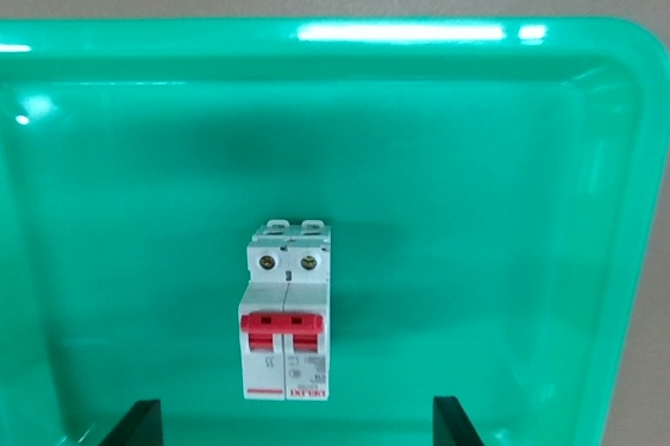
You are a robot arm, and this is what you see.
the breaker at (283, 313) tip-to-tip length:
8.6 cm
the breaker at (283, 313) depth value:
18.2 cm
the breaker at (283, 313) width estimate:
3.6 cm
